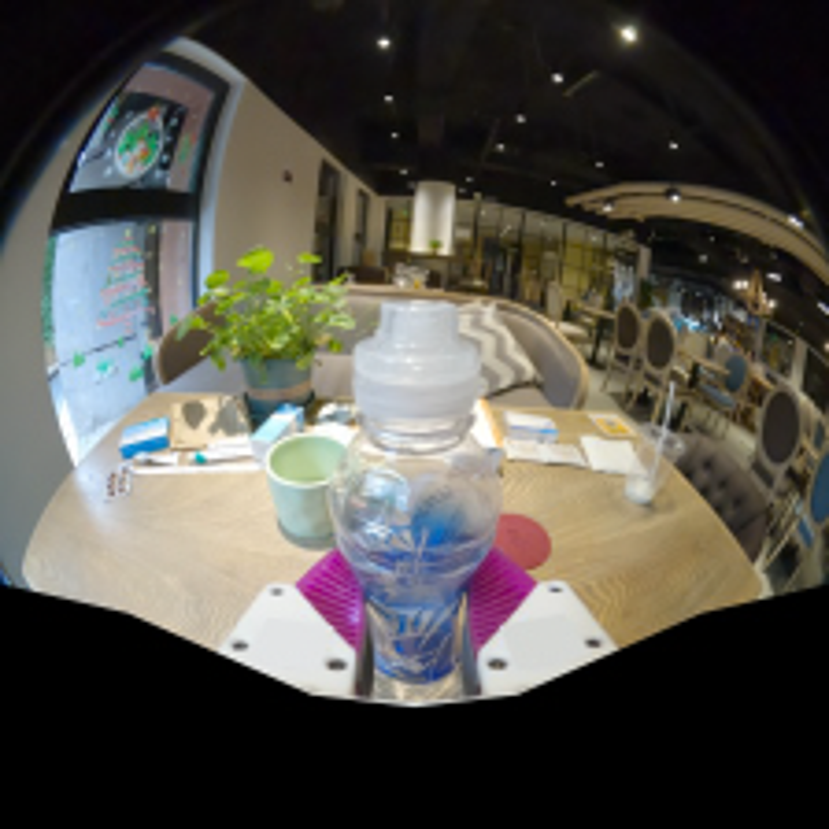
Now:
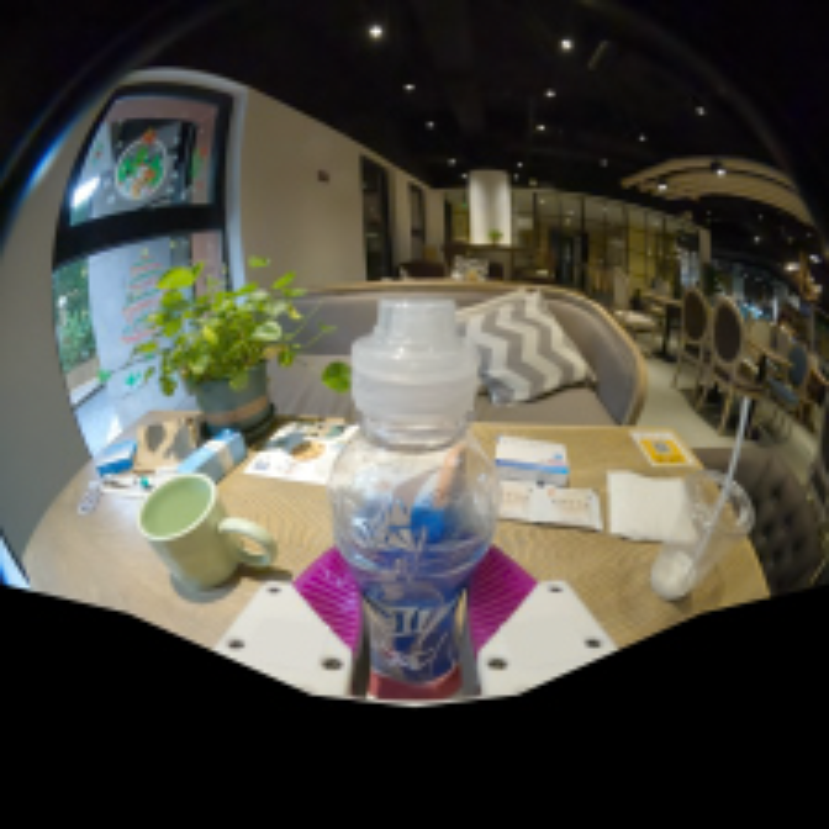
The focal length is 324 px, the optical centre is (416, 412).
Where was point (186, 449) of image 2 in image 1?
[236, 425]
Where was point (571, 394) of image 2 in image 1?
[521, 391]
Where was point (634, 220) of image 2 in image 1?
[572, 235]
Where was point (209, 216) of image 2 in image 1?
[185, 204]
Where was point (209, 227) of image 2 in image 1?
[183, 216]
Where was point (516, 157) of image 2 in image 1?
[466, 171]
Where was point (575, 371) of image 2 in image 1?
[525, 373]
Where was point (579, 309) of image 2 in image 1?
[525, 319]
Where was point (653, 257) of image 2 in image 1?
[588, 271]
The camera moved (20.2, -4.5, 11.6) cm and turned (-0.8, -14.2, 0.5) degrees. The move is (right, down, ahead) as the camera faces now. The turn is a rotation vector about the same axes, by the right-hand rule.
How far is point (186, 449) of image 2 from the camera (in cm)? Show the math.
Same point in image 1: (236, 425)
Lens distortion: too large to triangulate
Depth ~ 43.2 cm
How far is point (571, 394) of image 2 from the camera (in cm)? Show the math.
Same point in image 1: (521, 391)
Lens distortion: too large to triangulate
Depth ~ 103.8 cm
